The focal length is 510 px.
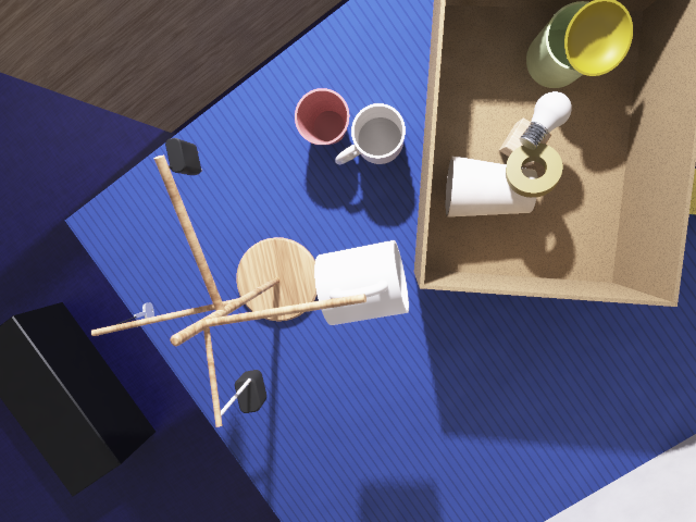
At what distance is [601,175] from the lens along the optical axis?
0.75 m

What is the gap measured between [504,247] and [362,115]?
11.38 inches

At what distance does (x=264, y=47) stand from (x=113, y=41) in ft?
1.87

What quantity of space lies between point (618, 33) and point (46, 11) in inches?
36.35

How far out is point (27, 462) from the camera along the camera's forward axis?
1.87 metres

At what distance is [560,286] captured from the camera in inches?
26.74

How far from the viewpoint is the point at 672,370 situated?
769 millimetres

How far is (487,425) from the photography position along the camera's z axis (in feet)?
2.63

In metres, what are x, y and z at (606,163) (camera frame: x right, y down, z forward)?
(0.379, -0.143, 0.745)

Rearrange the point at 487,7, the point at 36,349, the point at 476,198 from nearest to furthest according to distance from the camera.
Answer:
the point at 476,198, the point at 487,7, the point at 36,349

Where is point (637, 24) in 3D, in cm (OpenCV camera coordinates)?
(41.2, -33.7, 72.4)

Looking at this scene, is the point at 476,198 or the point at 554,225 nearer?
the point at 476,198

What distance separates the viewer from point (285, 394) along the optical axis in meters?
0.83

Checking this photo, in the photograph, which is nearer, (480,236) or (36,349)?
(480,236)

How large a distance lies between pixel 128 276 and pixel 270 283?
0.863 feet

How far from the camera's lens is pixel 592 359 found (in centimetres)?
77.8

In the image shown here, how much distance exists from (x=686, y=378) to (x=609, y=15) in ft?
1.76

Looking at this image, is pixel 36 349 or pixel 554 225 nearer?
pixel 554 225

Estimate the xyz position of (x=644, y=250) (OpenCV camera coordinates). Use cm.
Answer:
(39.2, -1.4, 67.2)

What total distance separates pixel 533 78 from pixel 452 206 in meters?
0.23

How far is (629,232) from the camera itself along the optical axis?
28.28 inches

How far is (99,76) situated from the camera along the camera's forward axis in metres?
1.17

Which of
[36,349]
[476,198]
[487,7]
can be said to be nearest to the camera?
[476,198]
